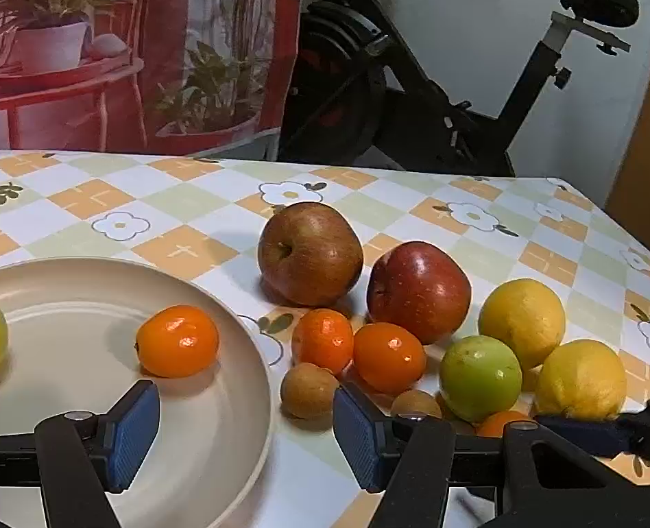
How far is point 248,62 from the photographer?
1.18 meters

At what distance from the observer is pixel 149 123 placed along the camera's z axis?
3.310ft

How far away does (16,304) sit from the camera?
25.0cm

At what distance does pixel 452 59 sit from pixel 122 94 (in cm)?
98.8

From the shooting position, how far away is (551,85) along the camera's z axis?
51.86 inches

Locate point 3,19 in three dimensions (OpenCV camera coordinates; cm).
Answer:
(-49.2, -39.7, 62.6)

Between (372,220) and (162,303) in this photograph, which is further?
(372,220)

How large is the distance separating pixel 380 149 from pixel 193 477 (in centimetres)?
133.1

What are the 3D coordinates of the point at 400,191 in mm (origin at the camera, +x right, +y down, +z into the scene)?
(76, -71, 504)

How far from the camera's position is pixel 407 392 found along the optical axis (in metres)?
0.25

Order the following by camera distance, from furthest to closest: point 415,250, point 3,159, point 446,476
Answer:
point 3,159, point 415,250, point 446,476

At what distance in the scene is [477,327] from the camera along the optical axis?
0.34 meters

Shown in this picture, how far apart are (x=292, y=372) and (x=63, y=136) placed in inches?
31.67

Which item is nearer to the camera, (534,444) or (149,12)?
(534,444)

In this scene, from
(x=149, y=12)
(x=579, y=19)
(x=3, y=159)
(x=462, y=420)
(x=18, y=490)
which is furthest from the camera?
(x=579, y=19)

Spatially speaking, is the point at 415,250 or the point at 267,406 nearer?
the point at 267,406

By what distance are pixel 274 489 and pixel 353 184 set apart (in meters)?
0.34

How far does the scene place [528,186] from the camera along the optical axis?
1.990ft

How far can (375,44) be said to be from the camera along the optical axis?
1257 mm

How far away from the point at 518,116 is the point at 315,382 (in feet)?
3.64

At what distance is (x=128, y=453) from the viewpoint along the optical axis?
0.10 m

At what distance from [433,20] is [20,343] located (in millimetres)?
1512

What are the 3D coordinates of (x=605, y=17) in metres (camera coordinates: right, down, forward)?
(0.651, -0.541, 0.927)
